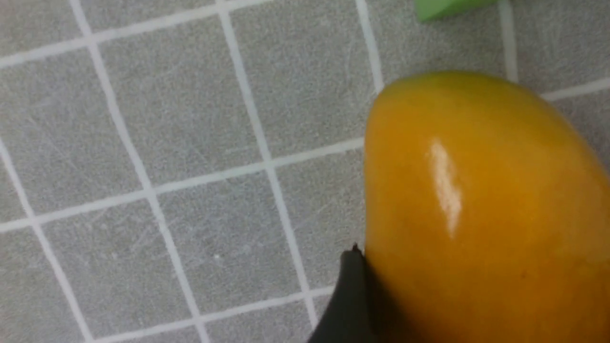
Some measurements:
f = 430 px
Operator: What is the depth value of the point at column 144, row 300?
A: 3 inches B: 6 inches
Robot: B: 6 inches
Operator: What is the depth value of the point at column 289, row 133?
A: 3 inches B: 5 inches C: 2 inches D: 1 inch
Robot: B: 5 inches
Operator: What is the depth value of the point at column 442, row 39?
A: 5 inches B: 13 inches C: 8 inches
Robot: A: 5 inches
Operator: What is the depth value of the point at column 105, row 105?
A: 2 inches B: 5 inches
Robot: B: 5 inches
Operator: What is the depth value of the point at column 126, row 138?
A: 9 inches B: 5 inches C: 3 inches
Robot: B: 5 inches
